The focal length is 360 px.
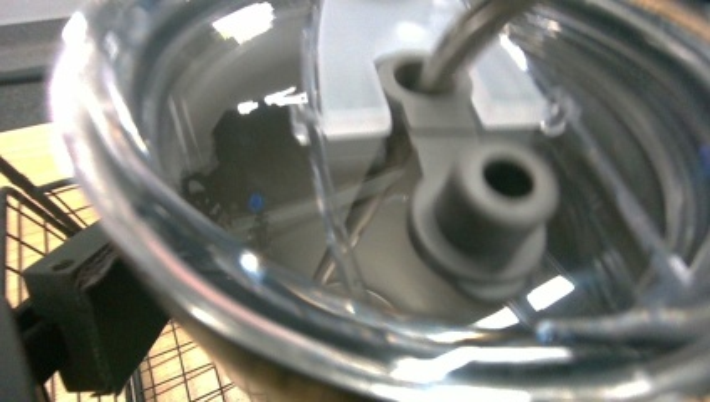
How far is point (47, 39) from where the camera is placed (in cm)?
128.7

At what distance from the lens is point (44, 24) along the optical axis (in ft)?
4.202

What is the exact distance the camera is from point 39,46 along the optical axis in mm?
1263

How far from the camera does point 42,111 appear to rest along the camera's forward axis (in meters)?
1.108
